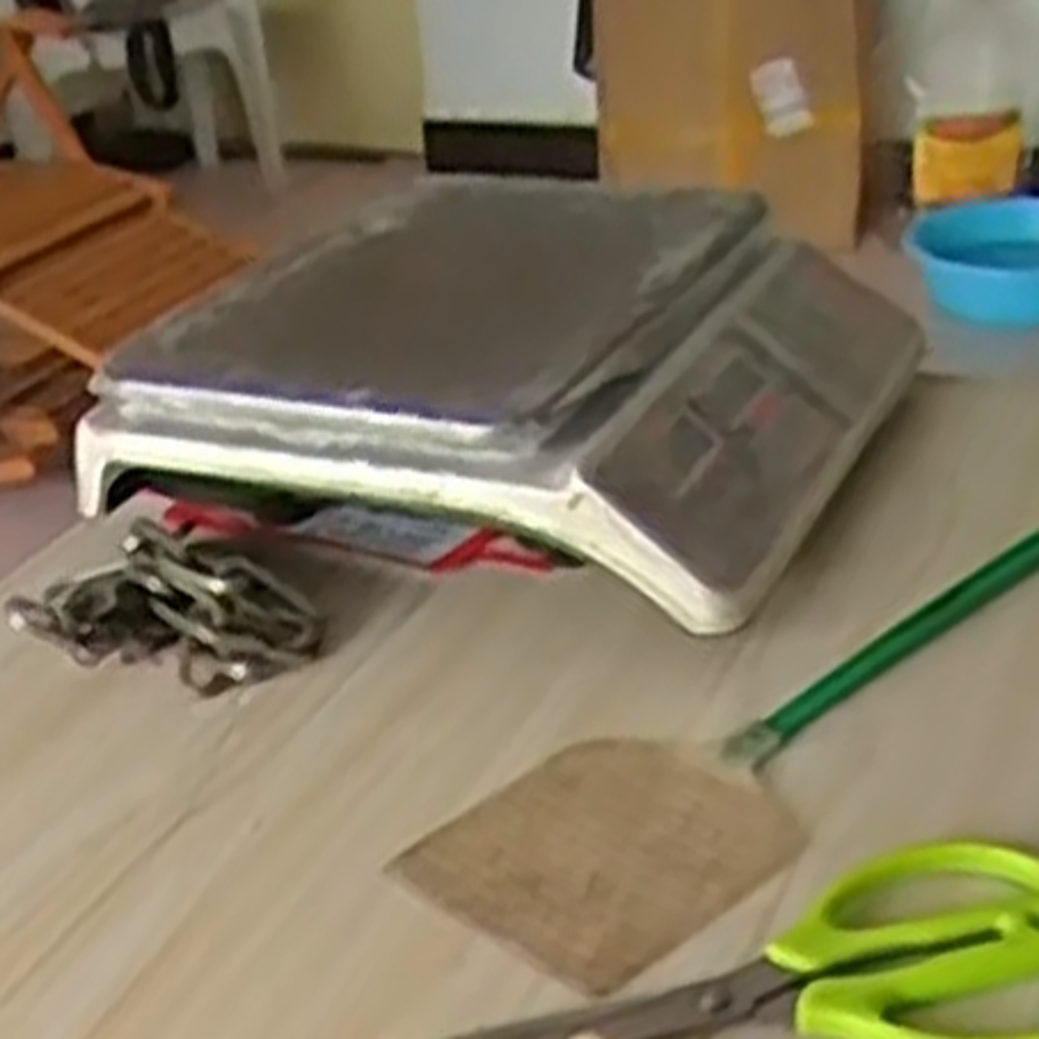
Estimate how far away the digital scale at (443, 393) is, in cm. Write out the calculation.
Endpoints: (129, 339), (848, 474)
Real span ≈ 37.1 cm
Apparent span = √((848 − 129)² + (474 − 339)²) = 732 px
Focal length ≈ 1820 px
Distance from the camera = focal length × real span / apparent span = 1820 × 37.1 / 732 = 92.2 cm
